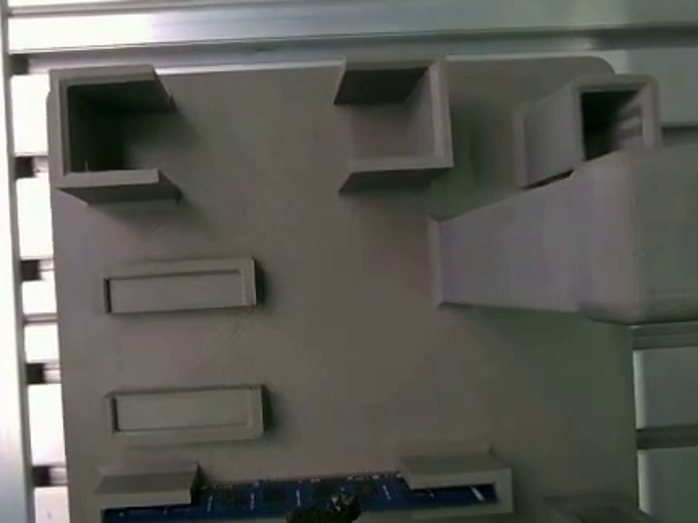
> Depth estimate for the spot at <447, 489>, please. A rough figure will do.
23 cm
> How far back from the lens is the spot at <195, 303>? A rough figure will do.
23 cm
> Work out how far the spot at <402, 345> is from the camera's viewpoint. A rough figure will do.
25 cm
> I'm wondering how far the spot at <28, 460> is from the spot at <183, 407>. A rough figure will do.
7 cm
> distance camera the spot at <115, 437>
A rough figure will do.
22 cm
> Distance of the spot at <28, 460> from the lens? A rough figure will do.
23 cm
